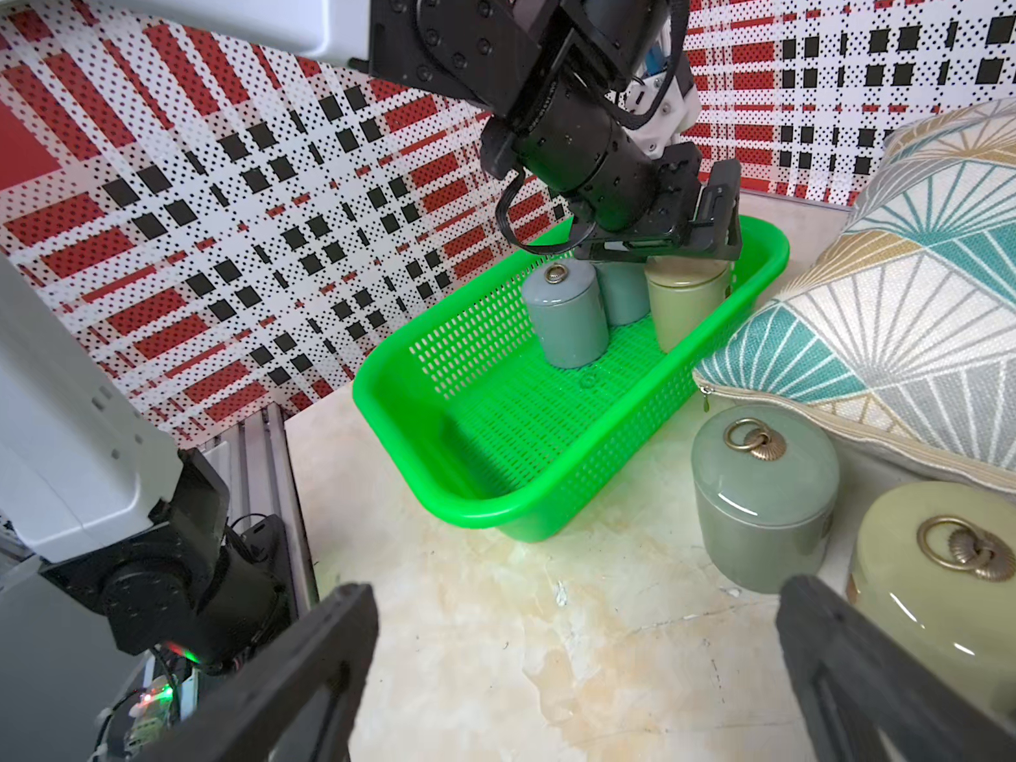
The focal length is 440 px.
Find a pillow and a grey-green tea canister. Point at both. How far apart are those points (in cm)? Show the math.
Pillow: pixel (977, 338), depth ≈ 21.4 cm
Grey-green tea canister: pixel (562, 298), depth ≈ 42.1 cm
Difference across the image ≈ 21.4 cm
Depth difference = 42.1 - 21.4 = 20.7 cm
Straight-line distance = sqrt(difference across the image^2 + depth difference^2) = sqrt(21.4^2 + 20.7^2) = 29.8 cm
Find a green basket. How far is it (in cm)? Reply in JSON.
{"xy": [506, 436], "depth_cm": 43.4}
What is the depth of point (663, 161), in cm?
31.4
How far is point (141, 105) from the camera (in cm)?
40.4
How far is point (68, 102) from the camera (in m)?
0.377
